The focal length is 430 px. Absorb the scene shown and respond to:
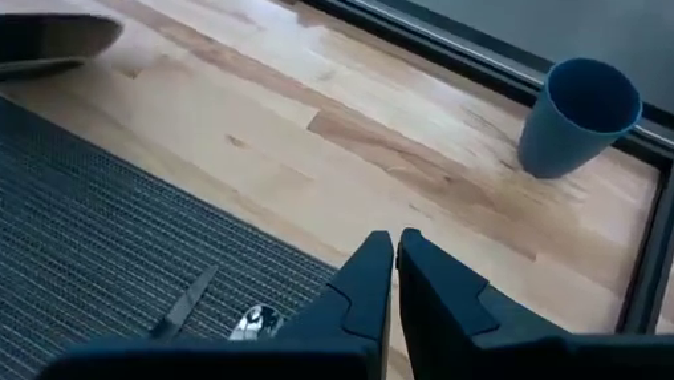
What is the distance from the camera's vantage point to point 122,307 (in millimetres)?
371

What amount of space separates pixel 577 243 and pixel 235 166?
336 mm

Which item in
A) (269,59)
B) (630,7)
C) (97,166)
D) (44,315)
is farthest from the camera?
(630,7)

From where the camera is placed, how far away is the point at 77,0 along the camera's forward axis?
1.760ft

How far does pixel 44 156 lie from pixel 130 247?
0.140 m

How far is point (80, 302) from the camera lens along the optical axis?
37.4 cm

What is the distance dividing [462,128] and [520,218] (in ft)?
0.368

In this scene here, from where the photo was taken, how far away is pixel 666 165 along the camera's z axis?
1.360ft

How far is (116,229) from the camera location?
40.3cm

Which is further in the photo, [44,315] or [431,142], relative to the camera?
[431,142]

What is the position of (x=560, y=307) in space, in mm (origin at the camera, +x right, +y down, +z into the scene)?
(196, 103, 367)

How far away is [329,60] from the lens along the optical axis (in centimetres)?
49.1

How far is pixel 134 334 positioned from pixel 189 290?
5.2 centimetres

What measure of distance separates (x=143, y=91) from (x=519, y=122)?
405 millimetres

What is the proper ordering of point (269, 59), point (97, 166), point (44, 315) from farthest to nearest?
1. point (269, 59)
2. point (97, 166)
3. point (44, 315)

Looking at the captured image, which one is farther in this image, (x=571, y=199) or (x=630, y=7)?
(x=630, y=7)

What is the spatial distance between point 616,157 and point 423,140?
0.204 m

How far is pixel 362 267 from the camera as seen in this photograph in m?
0.082

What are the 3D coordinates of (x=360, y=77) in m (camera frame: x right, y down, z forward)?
(0.027, -0.125, 0.479)

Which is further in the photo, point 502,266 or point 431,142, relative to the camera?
point 431,142

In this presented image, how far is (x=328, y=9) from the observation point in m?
0.521

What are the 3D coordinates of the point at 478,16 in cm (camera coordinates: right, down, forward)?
(58.8, -72.0, 174.1)

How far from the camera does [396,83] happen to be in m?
0.476
